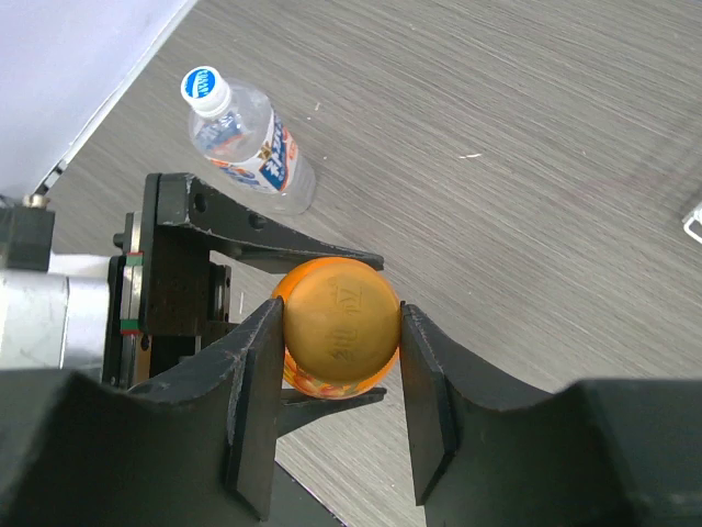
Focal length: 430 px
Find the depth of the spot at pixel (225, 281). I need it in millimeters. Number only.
235
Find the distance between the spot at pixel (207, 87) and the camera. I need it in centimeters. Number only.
29.7
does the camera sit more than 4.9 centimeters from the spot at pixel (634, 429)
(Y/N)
N
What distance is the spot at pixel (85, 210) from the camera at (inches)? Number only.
21.1
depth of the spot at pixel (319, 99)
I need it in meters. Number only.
0.502
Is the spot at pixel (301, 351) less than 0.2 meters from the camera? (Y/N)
Y
